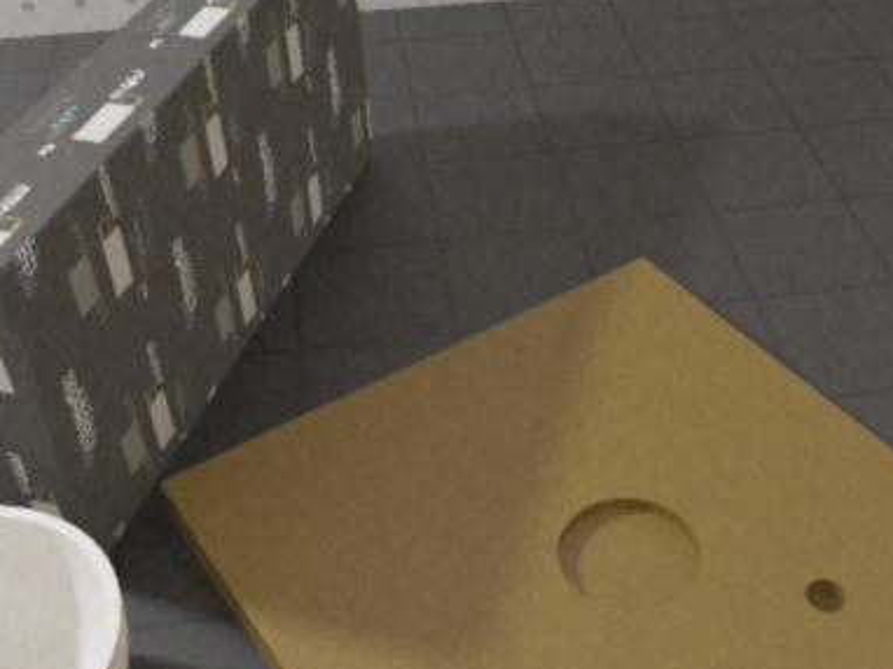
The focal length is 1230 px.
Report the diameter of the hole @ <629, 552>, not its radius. 4.0 cm.
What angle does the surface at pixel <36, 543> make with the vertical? 6°.
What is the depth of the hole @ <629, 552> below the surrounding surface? 0.5 cm.
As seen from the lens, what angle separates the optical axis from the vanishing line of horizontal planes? 41°.
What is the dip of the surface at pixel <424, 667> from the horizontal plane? 0°.
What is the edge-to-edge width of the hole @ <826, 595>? 1.1 cm.
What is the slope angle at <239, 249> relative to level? 90°.
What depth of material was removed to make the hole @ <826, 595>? 0.6 cm.
